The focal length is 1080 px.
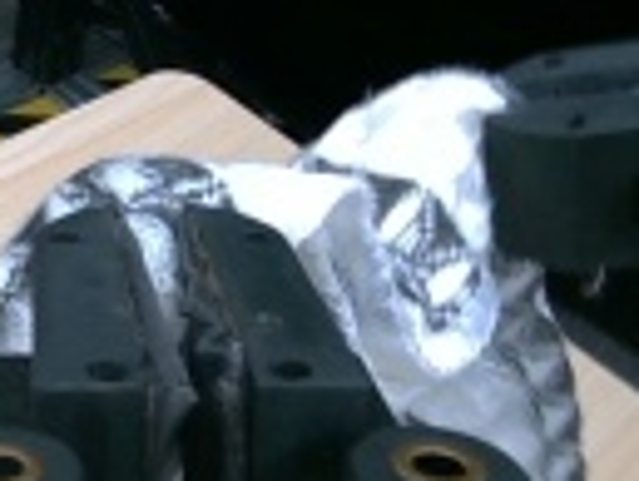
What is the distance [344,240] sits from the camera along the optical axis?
0.147 meters

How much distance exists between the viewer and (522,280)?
0.532 ft

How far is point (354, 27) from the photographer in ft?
4.306

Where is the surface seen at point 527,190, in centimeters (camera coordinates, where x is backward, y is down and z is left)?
(-15.8, -0.7, -2.7)

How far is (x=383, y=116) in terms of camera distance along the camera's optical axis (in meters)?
0.167

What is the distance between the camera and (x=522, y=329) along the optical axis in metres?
0.160

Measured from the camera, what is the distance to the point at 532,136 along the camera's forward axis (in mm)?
154

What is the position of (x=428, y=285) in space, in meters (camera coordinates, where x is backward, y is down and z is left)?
(-0.152, 0.006, -0.014)

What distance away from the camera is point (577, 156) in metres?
0.155

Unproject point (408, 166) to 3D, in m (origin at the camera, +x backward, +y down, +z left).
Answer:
(-0.159, -0.011, -0.012)

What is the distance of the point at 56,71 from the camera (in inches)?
61.56

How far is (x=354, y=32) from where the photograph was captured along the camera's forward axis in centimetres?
131.5
